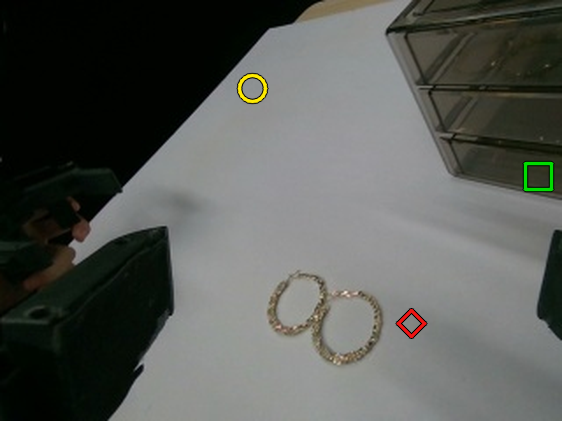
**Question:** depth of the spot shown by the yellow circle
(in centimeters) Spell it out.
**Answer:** Fifty-four centimetres

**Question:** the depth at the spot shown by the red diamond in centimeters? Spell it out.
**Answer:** Nineteen centimetres

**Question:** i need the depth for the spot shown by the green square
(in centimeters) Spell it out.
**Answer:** Eighteen centimetres

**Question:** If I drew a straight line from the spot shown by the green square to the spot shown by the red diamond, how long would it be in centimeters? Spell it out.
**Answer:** Ten centimetres

